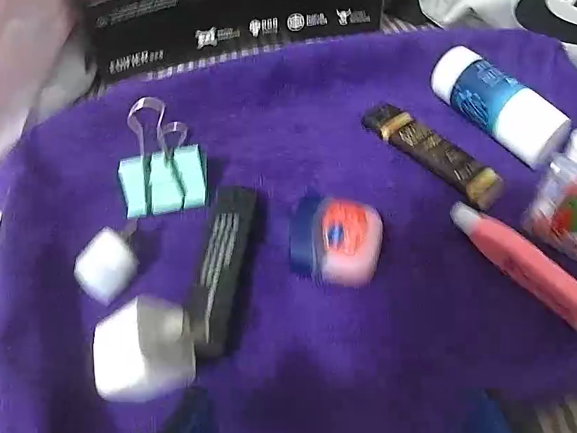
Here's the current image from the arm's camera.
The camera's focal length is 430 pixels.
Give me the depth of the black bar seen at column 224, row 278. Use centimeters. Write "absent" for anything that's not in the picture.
16.6 cm
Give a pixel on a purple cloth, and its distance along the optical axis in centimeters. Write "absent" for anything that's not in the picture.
column 354, row 390, 15.7 cm
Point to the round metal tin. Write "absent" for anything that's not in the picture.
absent
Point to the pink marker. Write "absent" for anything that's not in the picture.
column 537, row 274
